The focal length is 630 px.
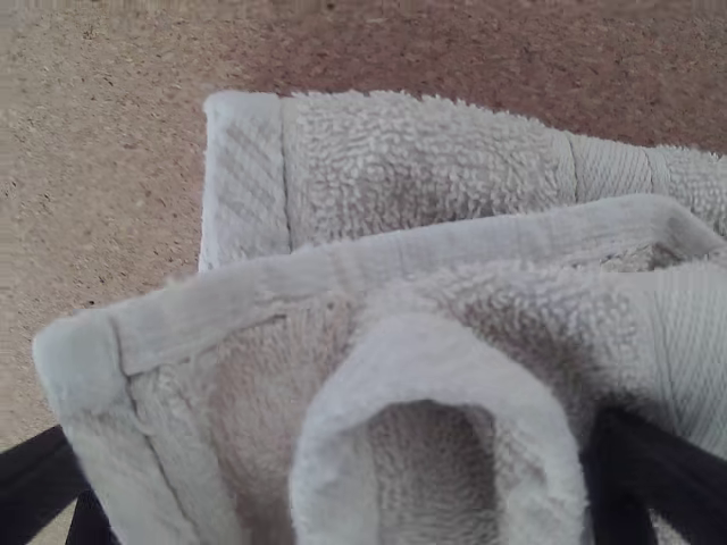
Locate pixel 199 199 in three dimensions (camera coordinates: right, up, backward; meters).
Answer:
(-0.037, 0.019, -0.128)

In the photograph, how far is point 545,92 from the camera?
0.120 m

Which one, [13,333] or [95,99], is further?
[13,333]

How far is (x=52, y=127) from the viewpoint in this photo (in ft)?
0.397

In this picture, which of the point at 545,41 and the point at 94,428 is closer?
the point at 94,428

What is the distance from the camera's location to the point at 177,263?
0.434ft

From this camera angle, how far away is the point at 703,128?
119mm

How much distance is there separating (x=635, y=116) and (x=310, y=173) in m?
0.072

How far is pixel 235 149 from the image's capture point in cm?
10.2

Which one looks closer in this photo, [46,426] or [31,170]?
[31,170]

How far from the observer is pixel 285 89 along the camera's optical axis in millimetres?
120

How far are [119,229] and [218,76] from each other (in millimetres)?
41

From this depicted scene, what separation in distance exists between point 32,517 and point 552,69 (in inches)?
4.84

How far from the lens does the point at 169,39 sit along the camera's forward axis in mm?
116

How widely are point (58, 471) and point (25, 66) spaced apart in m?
0.097

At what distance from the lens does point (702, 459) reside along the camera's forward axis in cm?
6.5

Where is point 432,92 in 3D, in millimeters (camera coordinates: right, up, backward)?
(12, 39, -121)

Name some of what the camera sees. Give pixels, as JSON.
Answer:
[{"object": "towel", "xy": [409, 170]}]
